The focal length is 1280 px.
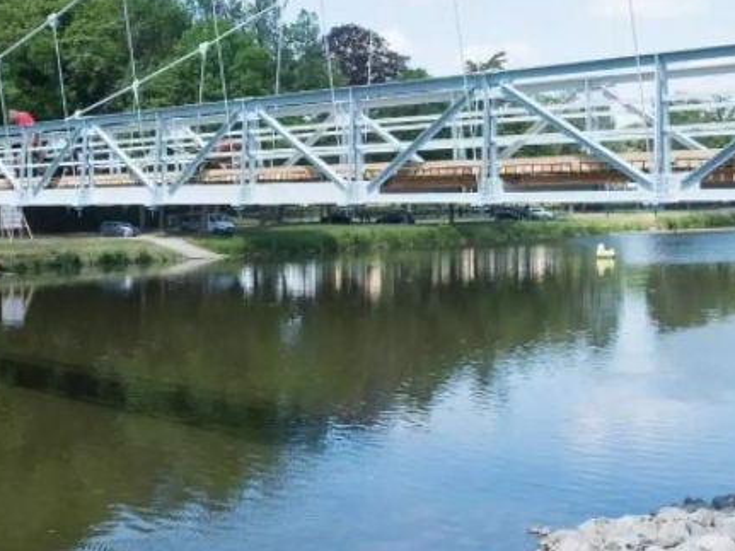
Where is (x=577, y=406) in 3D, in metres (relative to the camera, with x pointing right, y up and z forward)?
(3.42, -2.14, 21.09)

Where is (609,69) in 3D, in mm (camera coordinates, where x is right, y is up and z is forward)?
(2554, 2178, 13559)

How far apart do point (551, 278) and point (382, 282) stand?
6.13 metres

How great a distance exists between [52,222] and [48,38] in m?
8.94

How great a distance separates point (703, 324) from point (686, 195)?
19.9m

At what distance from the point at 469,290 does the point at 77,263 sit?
1562 centimetres

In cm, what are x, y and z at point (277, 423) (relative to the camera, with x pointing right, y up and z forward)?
(-141, -231, 2007)

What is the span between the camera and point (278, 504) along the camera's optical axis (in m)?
15.6

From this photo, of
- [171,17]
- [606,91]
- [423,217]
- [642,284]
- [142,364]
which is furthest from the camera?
[423,217]

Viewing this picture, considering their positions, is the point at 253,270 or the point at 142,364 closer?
the point at 142,364

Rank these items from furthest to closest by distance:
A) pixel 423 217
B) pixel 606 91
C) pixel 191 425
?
pixel 423 217 > pixel 191 425 > pixel 606 91

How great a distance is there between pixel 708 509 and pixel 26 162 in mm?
12704

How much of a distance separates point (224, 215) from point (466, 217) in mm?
16194

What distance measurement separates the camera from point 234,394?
899 inches

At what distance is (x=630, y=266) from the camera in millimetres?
51219

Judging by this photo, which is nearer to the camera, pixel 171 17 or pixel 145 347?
pixel 145 347

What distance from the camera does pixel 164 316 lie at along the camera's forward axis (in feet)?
114

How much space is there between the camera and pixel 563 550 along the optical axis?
12.5m

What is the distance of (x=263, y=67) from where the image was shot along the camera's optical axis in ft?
209

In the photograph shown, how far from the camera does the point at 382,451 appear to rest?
18179 mm

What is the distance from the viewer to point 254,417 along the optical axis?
67.8ft

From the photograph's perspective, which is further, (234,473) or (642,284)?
(642,284)

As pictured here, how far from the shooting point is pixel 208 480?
54.8 feet
